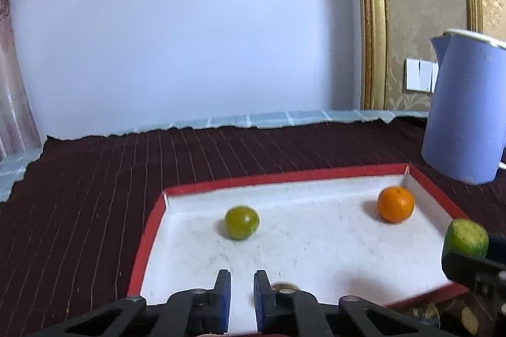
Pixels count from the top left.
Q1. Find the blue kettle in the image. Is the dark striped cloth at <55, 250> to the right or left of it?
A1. left

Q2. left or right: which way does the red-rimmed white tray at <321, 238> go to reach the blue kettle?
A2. right

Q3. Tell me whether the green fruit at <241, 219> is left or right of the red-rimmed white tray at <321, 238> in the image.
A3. left

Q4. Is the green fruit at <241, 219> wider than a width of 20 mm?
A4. Yes

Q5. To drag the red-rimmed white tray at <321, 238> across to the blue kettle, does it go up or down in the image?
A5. up

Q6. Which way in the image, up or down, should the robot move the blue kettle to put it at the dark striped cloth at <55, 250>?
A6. down

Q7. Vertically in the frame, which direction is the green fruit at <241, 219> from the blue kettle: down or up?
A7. down

